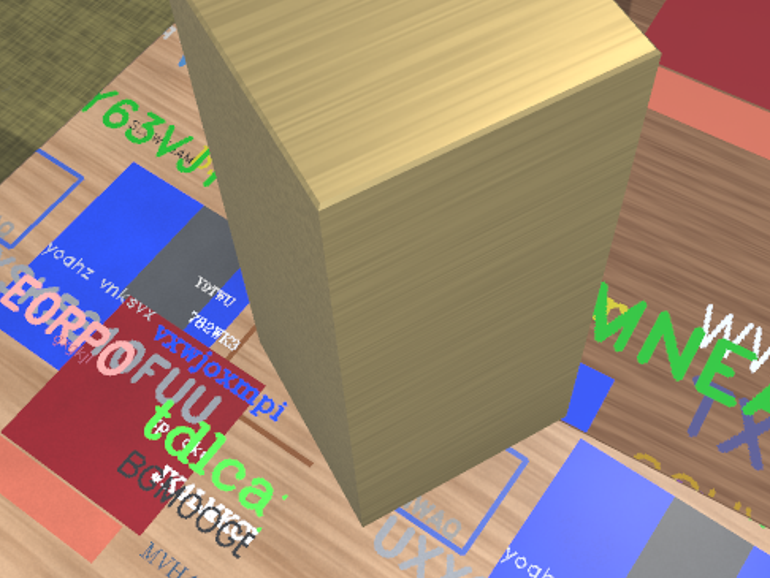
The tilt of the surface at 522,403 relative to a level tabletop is 90°.
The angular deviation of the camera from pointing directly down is 30°.
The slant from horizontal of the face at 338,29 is 0°.
